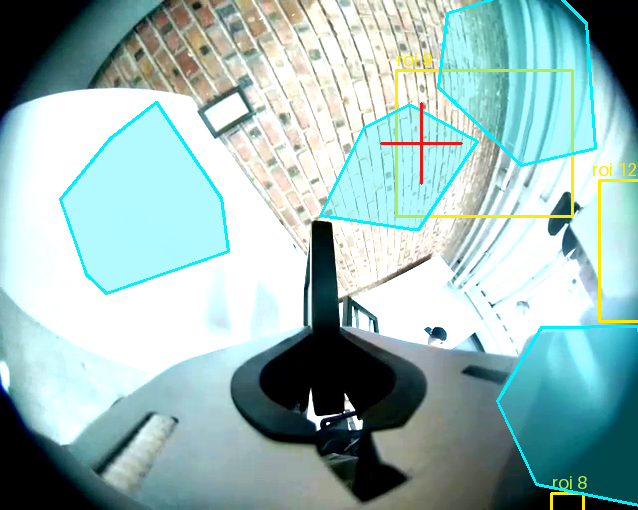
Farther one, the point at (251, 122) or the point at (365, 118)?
The point at (365, 118).

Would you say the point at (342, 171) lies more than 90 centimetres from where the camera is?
No.

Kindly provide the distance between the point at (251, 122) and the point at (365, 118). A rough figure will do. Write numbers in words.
Forty-two centimetres.

